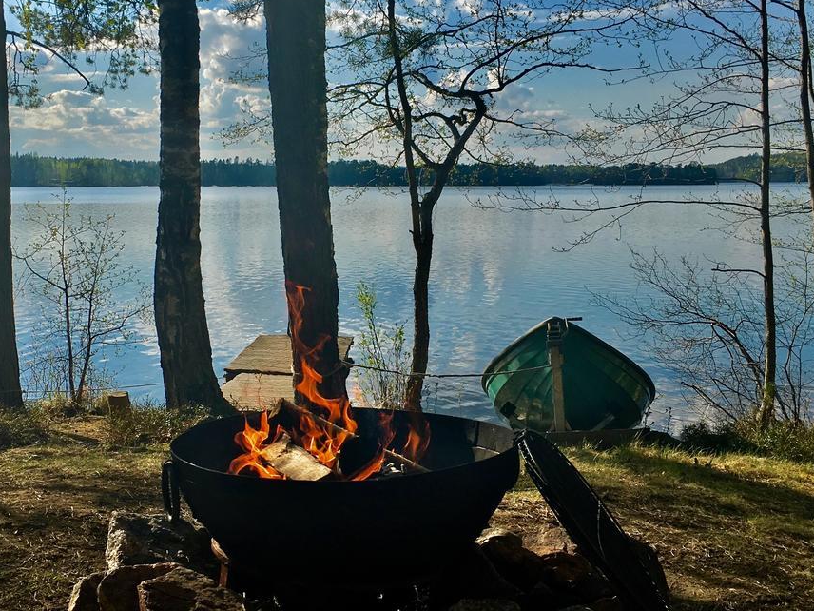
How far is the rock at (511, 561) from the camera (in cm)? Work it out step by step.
Edge pixels: (486, 535), (536, 586)
Actual size ≈ 29.5 cm
Apparent size = sqrt((536 - 486)^2 + (586 - 535)^2) = 71 px
Focal length ≈ 770 px
Distance from the camera = focal length * actual size / apparent size = 770 * 29.5 / 71 = 319.9 cm
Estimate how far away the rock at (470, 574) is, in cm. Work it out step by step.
Edge pixels: (429, 593), (519, 593)
Actual size ≈ 34.8 cm
Apparent size = 519 - 429 = 90 px
Distance from the camera = focal length * actual size / apparent size = 770 * 34.8 / 90 = 297.7 cm
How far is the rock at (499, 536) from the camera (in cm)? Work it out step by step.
Edge pixels: (476, 539), (523, 539)
Actual size ≈ 19.9 cm
Apparent size = 523 - 476 = 47 px
Distance from the camera = focal length * actual size / apparent size = 770 * 19.9 / 47 = 326.0 cm
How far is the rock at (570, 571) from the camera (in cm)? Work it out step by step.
Edge pixels: (543, 569), (593, 569)
Actual size ≈ 20.0 cm
Apparent size = 593 - 543 = 50 px
Distance from the camera = focal length * actual size / apparent size = 770 * 20.0 / 50 = 308.0 cm
